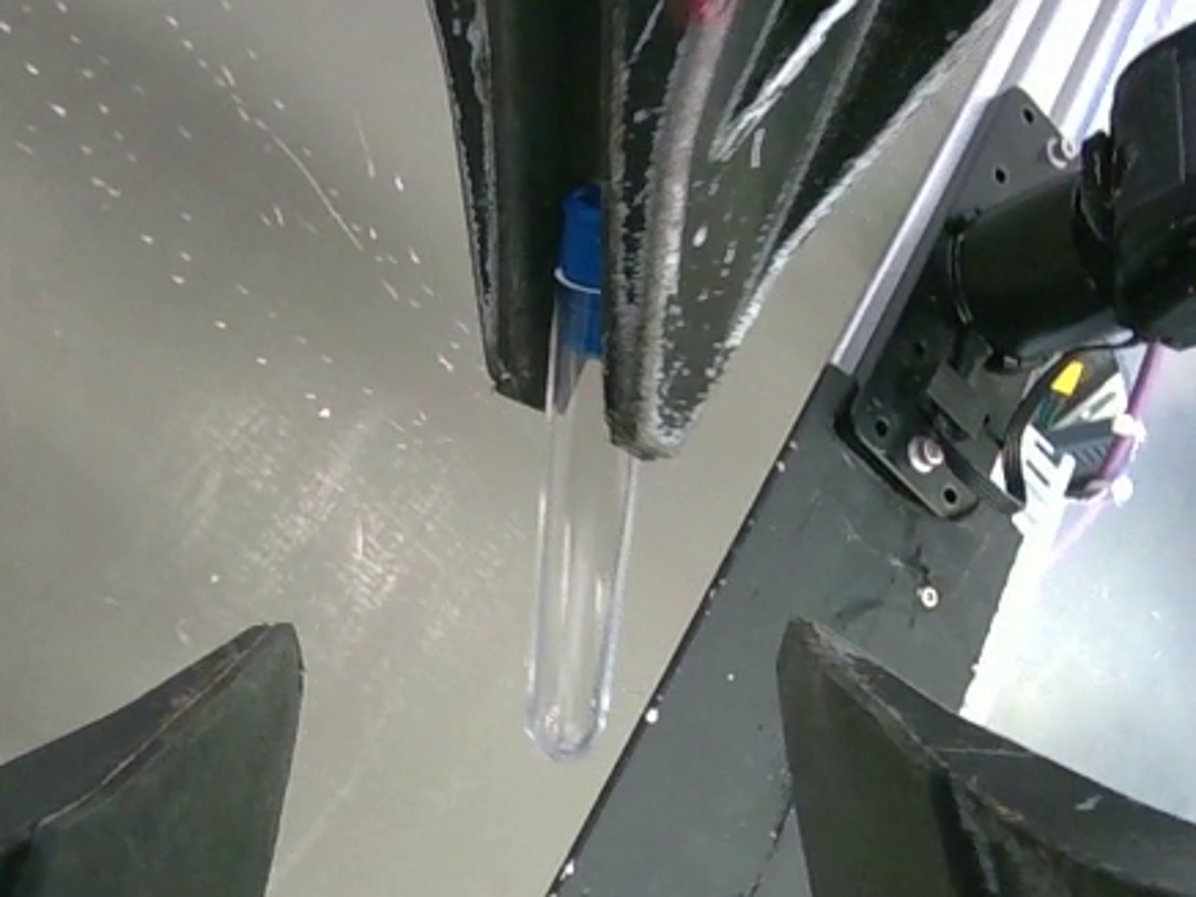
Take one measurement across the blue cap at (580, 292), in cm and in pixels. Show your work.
True span ≈ 1.8 cm
Edges: (580, 190), (580, 349)
Span in the image = 349 - 190 = 159 px
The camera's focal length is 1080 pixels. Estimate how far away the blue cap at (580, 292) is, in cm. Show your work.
Depth = focal length · true span / span in the image = 1080 · 1.8 / 159 = 12.2 cm
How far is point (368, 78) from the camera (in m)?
0.319
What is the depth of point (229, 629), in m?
0.277
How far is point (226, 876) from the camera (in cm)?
11.7
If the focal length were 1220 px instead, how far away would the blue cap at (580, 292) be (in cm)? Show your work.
Depth = focal length · true span / span in the image = 1220 · 1.8 / 159 = 13.8 cm
